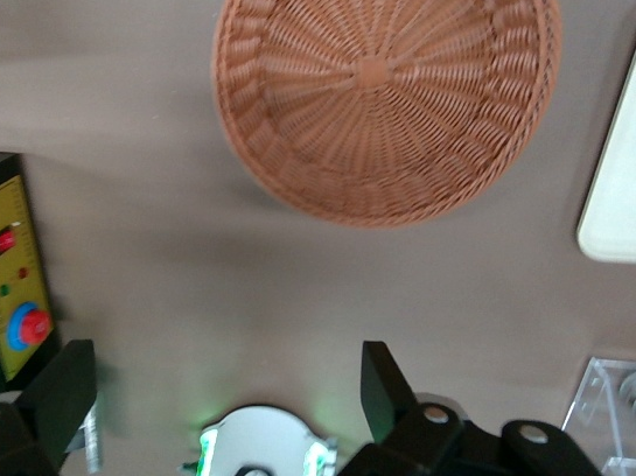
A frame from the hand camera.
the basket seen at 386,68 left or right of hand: right
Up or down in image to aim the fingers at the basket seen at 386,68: up
